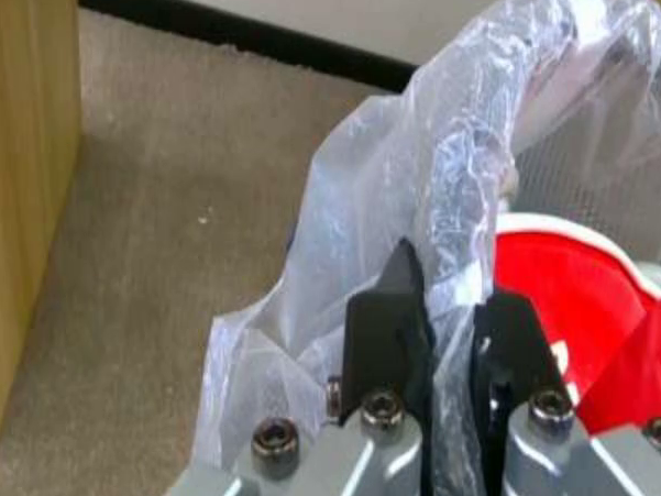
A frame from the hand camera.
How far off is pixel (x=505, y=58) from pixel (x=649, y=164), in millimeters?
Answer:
Somewhere around 101 millimeters.
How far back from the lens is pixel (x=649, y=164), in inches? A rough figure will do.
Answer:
Roughly 8 inches.
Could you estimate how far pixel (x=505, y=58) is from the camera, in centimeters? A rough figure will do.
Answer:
It's about 13 centimeters away.
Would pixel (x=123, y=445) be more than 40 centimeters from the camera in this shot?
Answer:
yes
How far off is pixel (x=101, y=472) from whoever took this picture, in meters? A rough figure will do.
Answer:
About 0.51 meters from the camera.
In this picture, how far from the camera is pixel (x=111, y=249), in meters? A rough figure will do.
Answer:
Estimated at 0.66 meters.
